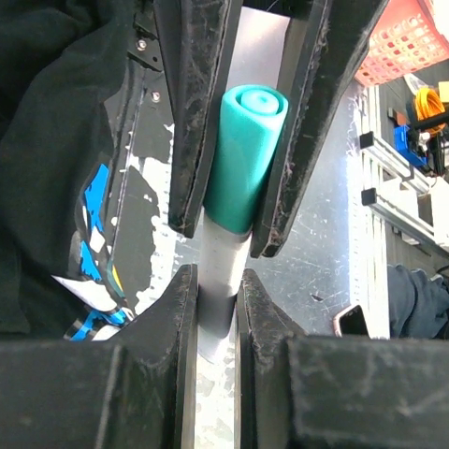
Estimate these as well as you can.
What does the teal cap measure across? Roughly is fine. Answer: approx. 1 cm
